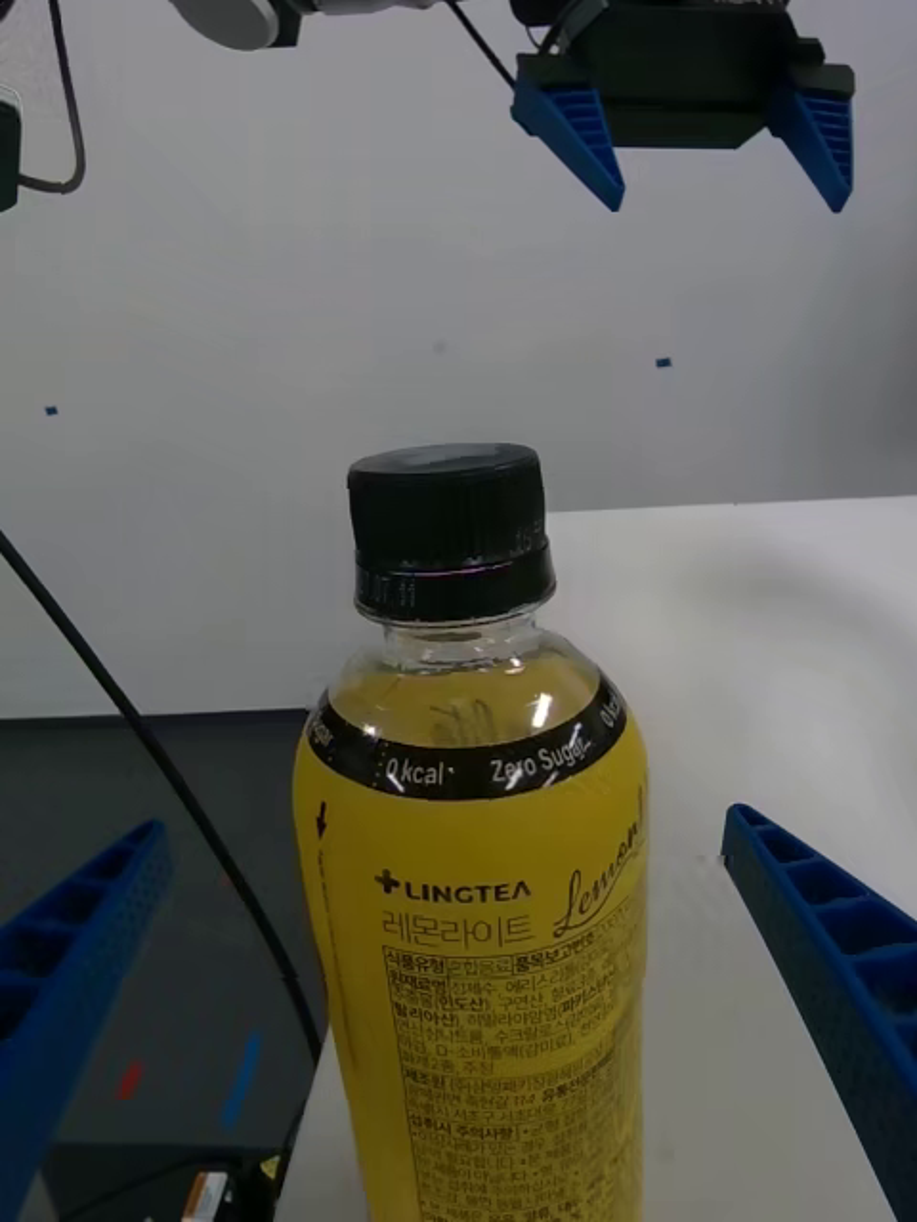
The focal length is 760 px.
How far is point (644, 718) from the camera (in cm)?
43.8
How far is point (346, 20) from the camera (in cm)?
137.3
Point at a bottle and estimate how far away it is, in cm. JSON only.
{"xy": [469, 862], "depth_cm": 10.6}
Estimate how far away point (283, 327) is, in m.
1.61
